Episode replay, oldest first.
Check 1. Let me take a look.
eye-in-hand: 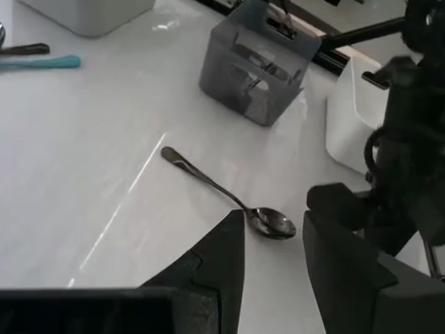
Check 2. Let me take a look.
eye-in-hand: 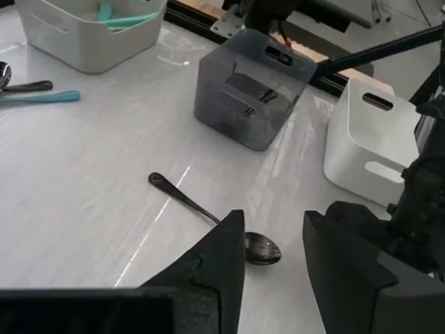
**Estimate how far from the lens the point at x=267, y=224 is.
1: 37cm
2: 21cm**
1

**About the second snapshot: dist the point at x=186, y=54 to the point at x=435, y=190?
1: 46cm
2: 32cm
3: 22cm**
1

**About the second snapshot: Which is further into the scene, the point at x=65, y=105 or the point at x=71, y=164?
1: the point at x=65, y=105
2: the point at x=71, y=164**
1

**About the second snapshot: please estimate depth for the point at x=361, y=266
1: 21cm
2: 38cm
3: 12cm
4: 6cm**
4

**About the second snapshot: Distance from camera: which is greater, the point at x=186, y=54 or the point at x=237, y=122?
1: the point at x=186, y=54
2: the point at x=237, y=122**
1

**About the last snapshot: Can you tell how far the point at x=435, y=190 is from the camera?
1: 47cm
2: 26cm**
2

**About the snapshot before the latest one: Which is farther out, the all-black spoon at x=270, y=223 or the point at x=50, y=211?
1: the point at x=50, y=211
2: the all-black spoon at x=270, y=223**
2

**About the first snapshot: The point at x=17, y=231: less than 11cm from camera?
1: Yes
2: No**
2

